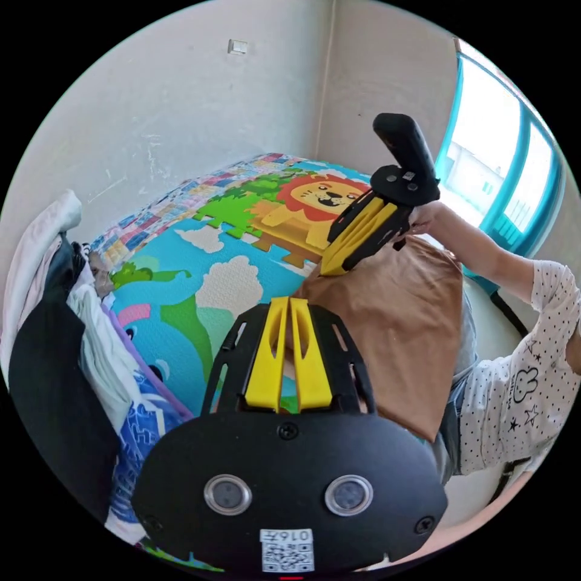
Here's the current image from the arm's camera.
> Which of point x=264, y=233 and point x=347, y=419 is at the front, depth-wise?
point x=347, y=419
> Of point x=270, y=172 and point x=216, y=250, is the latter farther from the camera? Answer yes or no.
No
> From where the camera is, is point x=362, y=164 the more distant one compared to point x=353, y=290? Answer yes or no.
Yes
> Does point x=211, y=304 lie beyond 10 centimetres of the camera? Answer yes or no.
Yes
